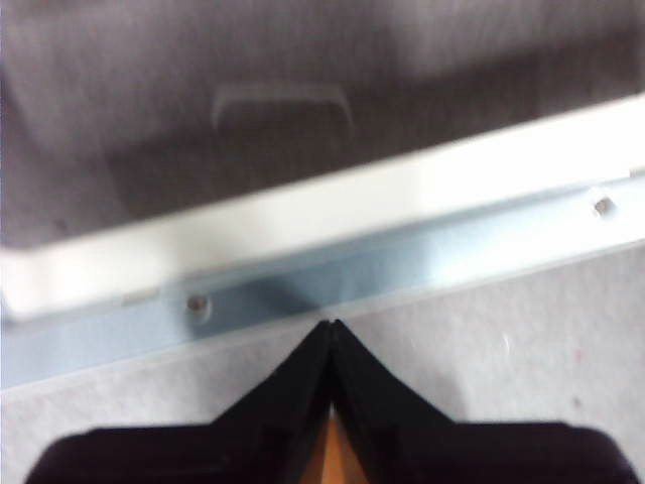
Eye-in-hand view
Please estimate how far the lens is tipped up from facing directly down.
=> 15°.
